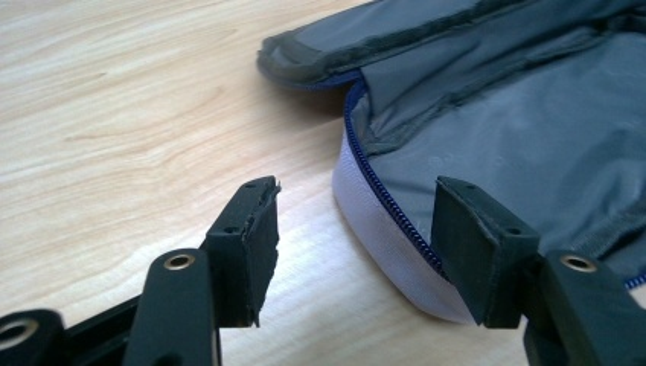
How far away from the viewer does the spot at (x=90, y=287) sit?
14.5 cm.

